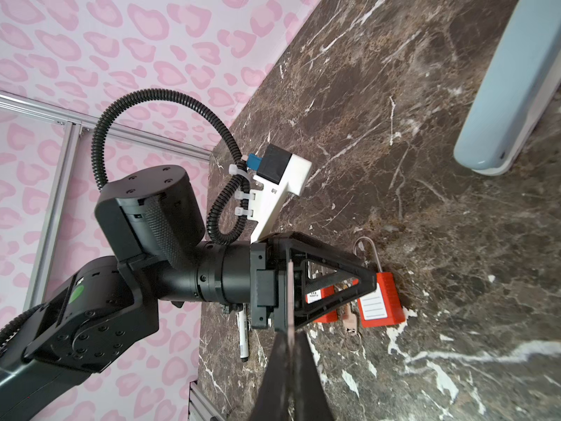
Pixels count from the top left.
Which is nearest the camera out of the point at (516,269) and the point at (408,320)? -> the point at (516,269)
What's the camera's distance to the point at (205,378)? -> approximately 25.5 inches
Distance of the point at (96,287) from the lens? -> approximately 8.1 inches
how about the point at (524,61), is it farther than 10 inches from the camera
Return a boolean. -> false
Quick one: depth of the point at (395,166)? -> approximately 9.9 inches
